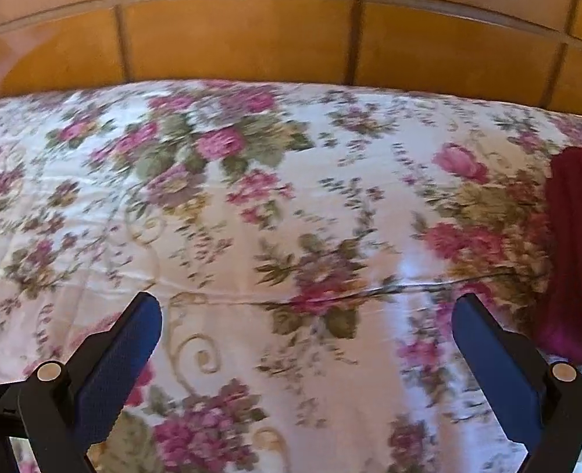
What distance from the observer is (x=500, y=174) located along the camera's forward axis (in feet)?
1.111

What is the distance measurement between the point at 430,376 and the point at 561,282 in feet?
0.384

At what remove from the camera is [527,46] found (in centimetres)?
45.3

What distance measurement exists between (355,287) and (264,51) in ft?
1.435

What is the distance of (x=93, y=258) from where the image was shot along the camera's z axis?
26.5 cm

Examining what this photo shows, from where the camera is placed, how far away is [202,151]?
363mm

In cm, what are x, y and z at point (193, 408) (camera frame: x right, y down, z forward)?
(-5.7, 10.0, 18.6)

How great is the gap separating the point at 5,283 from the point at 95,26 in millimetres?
482

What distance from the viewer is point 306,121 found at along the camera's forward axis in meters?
0.398

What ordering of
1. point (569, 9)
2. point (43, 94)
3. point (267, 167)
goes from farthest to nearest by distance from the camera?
point (43, 94), point (569, 9), point (267, 167)

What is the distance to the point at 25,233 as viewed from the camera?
0.276 m

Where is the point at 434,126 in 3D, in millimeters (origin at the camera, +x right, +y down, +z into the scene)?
(173, -130, 393)

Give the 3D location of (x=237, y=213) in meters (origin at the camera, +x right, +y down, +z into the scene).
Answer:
(-0.046, -0.020, 0.306)

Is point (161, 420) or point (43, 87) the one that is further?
point (43, 87)

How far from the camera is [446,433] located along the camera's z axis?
170 millimetres

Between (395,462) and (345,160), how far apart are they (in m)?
0.273

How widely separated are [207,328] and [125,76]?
1.758ft

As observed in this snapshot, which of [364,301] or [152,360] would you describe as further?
[364,301]

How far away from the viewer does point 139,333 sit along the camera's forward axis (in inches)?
3.88

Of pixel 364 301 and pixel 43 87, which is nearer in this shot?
pixel 364 301

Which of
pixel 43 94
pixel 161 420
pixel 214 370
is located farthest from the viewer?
pixel 43 94

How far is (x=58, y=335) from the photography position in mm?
209

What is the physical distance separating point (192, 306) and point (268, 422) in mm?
96
